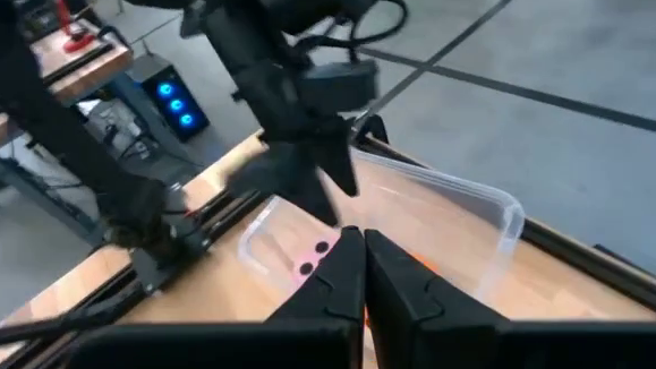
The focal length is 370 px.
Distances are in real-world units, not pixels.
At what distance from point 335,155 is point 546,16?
256.1 cm

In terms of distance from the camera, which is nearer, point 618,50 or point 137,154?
point 618,50

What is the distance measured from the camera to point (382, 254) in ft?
0.284

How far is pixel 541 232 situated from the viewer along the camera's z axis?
46.0 cm

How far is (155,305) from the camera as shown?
0.577 metres

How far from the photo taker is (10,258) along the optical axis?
2127mm

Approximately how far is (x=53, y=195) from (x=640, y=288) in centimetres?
197.9

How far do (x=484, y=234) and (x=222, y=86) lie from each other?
2.698 m

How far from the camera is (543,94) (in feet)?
5.975

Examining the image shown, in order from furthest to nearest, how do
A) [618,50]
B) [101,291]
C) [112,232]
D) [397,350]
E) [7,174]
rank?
[618,50] → [7,174] → [101,291] → [112,232] → [397,350]

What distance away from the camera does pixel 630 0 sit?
6.896ft

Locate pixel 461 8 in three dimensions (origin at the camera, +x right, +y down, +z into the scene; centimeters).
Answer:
(96.6, -127.1, 262.2)

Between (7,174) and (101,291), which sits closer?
(101,291)

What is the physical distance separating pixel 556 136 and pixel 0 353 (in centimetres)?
191.6

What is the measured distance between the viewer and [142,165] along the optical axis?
7.182 ft

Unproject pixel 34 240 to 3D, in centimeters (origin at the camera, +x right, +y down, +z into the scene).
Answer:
(-173.5, 33.2, 218.0)

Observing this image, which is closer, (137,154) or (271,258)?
(271,258)

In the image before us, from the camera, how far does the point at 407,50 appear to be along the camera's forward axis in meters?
2.453

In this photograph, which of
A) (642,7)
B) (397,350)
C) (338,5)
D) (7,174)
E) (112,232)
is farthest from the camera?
(642,7)

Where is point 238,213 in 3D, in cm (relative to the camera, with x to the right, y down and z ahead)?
(-15.5, 5.0, 64.2)

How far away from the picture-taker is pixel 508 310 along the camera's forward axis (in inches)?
16.40

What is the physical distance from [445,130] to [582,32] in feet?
3.465

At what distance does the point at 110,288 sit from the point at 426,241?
1.668 ft
